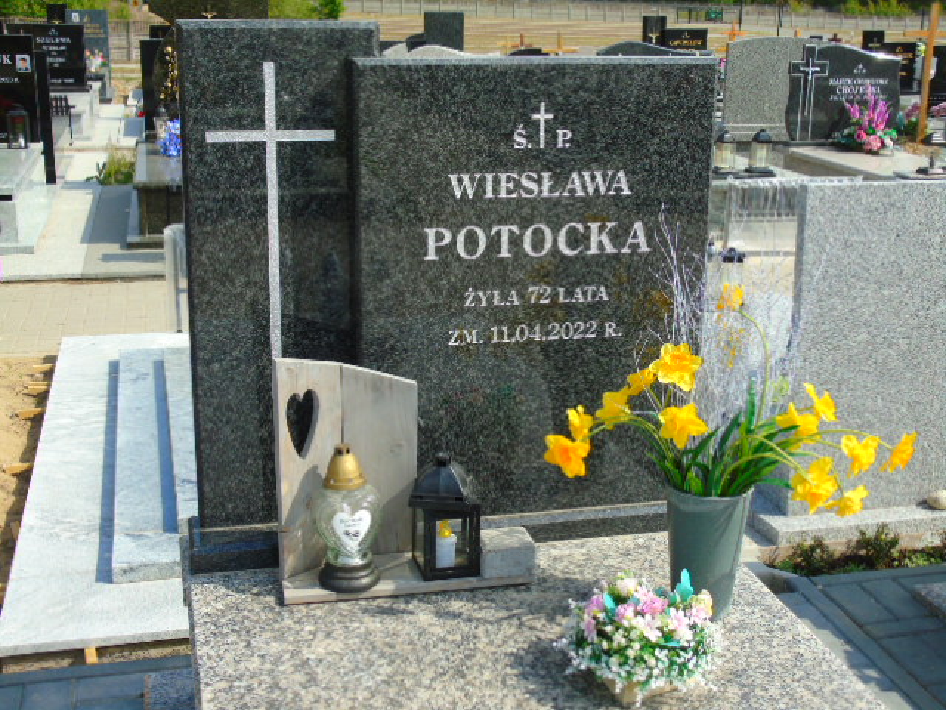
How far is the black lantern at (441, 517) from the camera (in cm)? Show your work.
Endpoints: (441, 452), (449, 578)
Real size ≈ 23.3 cm
Size in pixels = √((449 - 441)² + (578 - 452)²) = 126 px
Focal length ≈ 1260 px
Depth = focal length × real size / size in pixels = 1260 × 23.3 / 126 = 233.0 cm
